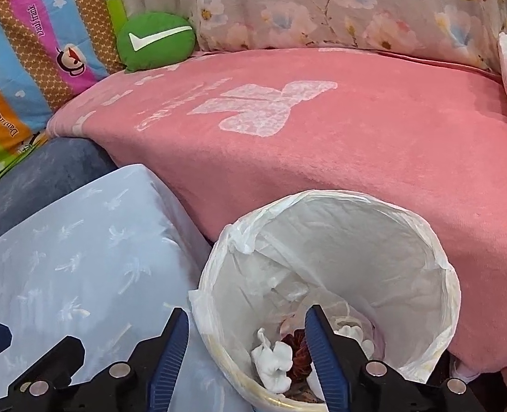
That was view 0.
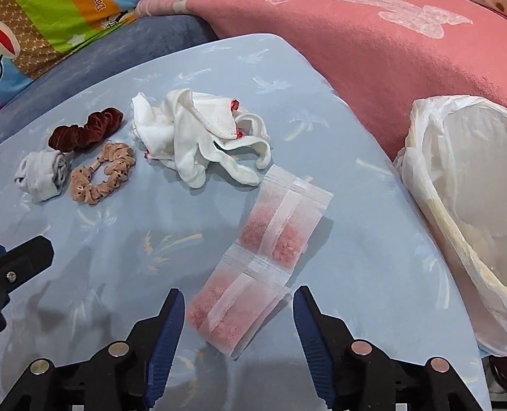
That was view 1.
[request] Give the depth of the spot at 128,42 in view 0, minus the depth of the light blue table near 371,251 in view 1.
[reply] 85.4 cm
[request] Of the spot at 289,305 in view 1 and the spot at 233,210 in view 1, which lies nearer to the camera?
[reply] the spot at 289,305 in view 1
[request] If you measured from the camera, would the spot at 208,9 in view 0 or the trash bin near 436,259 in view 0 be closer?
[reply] the trash bin near 436,259 in view 0
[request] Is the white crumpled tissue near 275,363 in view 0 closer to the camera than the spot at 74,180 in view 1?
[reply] nope
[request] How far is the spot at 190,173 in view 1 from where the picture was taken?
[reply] roughly 19.5 cm
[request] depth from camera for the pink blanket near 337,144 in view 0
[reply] roughly 36.5 cm
